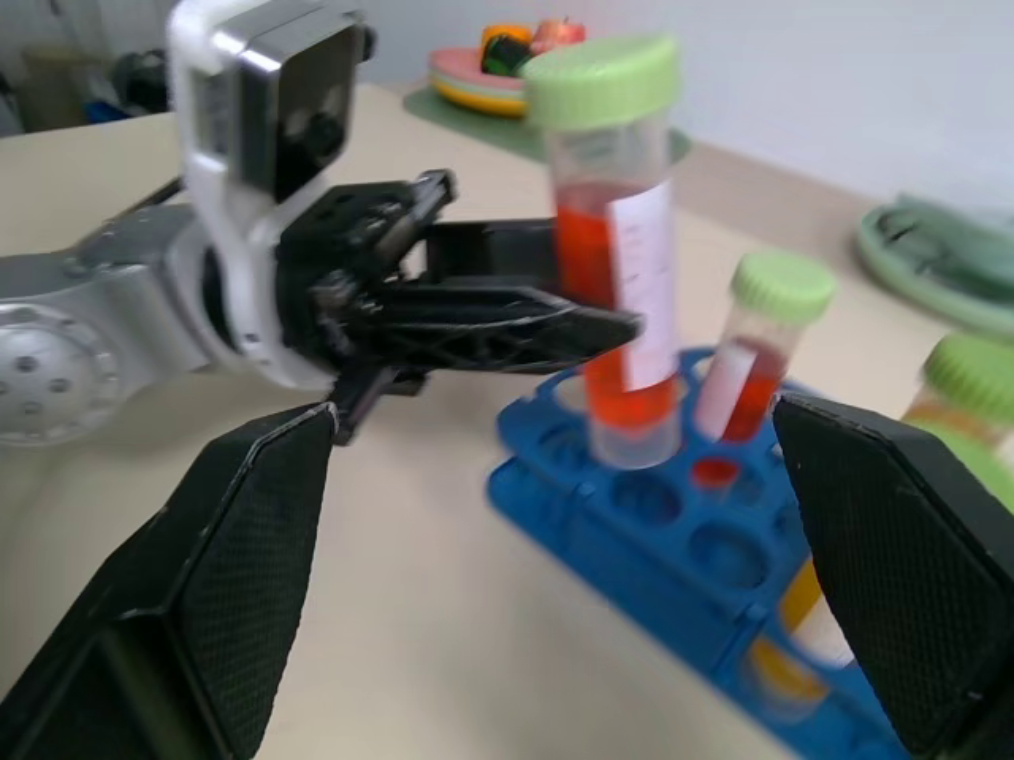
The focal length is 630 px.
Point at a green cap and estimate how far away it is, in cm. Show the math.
Pixel: (613, 79)
Edge pixels: (524, 95), (678, 71)
Apparent size = sqrt((678 - 524)^2 + (95 - 71)^2) = 156 px
Actual size ≈ 3.5 cm
Depth = focal length * actual size / apparent size = 630 * 3.5 / 156 = 14.1 cm
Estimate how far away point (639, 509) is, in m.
0.236
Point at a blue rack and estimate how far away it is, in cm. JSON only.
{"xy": [699, 562], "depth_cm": 21.7}
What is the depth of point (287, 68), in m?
0.144
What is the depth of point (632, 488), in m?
0.242
